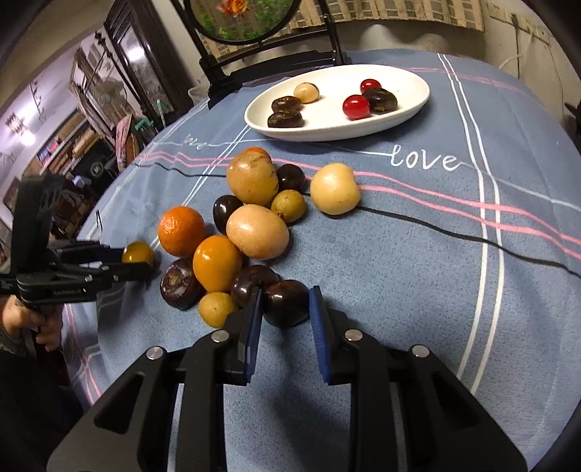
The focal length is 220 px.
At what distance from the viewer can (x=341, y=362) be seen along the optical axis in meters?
0.07

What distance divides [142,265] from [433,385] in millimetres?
230

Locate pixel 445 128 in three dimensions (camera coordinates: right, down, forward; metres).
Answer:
(0.166, -0.115, 0.172)

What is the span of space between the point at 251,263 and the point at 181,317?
0.244ft

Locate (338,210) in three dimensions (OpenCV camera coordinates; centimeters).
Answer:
(3.6, -1.9, 15.5)

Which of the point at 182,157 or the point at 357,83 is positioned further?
the point at 182,157

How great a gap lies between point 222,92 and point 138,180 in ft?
1.10

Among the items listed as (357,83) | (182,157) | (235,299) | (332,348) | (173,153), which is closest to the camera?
(332,348)

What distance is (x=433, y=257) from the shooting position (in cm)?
11.9

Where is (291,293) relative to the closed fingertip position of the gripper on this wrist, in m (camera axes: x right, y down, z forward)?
(0.001, -0.005, -0.008)

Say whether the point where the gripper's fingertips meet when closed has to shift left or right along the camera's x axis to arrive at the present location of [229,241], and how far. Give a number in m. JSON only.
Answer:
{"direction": "left", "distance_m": 0.042}

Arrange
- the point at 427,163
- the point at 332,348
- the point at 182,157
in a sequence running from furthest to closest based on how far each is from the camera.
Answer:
the point at 182,157 > the point at 427,163 > the point at 332,348

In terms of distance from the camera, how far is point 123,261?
18.6 centimetres

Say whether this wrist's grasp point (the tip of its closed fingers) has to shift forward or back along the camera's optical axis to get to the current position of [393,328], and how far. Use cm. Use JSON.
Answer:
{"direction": "back", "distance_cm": 2.2}

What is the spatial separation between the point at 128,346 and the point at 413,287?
0.784 feet

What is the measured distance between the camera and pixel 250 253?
14.6cm

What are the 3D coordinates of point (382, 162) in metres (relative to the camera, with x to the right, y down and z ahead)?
(0.085, -0.067, 0.180)

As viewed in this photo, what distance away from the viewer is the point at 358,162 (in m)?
0.19

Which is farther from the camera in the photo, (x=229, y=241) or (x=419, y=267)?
(x=229, y=241)

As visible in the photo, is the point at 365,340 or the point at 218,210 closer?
the point at 365,340

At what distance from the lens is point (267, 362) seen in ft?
0.39

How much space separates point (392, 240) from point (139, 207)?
35.5cm

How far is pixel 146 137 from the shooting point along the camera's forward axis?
5.308ft

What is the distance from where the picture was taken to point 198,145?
1.153 feet

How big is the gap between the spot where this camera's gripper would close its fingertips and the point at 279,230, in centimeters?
4.6

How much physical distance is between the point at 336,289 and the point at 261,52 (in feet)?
4.49

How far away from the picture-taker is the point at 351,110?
0.21m
